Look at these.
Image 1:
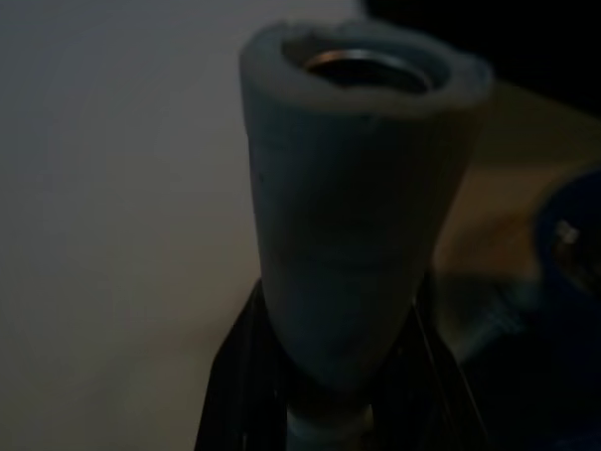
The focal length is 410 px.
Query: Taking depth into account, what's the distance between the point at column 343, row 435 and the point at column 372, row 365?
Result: 3 centimetres.
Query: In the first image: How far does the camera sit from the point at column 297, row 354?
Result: 7 centimetres.
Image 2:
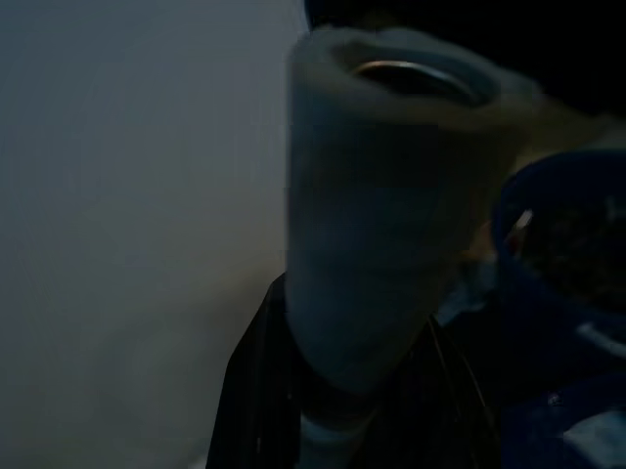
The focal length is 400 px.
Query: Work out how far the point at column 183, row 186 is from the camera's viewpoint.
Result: 24 centimetres.
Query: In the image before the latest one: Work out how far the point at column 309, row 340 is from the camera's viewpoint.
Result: 7 centimetres.
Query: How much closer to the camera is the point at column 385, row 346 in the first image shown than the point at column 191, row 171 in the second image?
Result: 17 centimetres.
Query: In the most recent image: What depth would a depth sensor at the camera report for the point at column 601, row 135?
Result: 83 centimetres.
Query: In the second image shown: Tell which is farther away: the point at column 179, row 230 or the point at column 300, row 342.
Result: The point at column 179, row 230.
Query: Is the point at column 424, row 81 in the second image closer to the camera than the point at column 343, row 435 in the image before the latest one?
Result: Yes.
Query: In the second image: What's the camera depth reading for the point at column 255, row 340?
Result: 7 centimetres.
